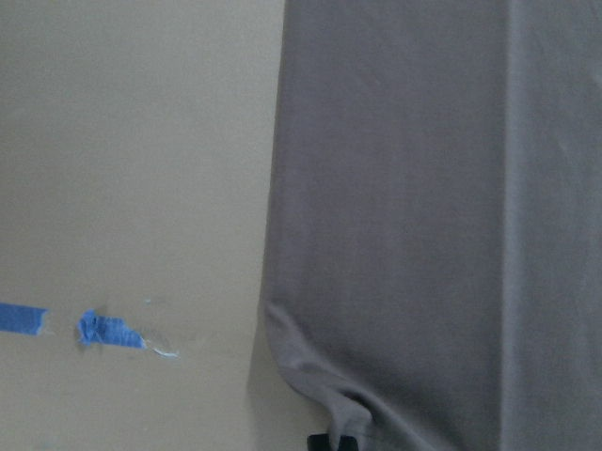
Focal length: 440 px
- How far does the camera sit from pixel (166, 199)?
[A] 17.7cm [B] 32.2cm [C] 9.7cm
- [A]
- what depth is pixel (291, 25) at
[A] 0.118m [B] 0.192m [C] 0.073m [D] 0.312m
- [B]
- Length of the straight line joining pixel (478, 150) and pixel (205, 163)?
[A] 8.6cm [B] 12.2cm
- [B]
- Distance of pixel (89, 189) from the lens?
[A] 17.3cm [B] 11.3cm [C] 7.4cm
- [A]
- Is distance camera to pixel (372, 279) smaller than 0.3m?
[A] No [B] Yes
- [B]
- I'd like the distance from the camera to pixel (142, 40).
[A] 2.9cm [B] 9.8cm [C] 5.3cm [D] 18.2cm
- [D]
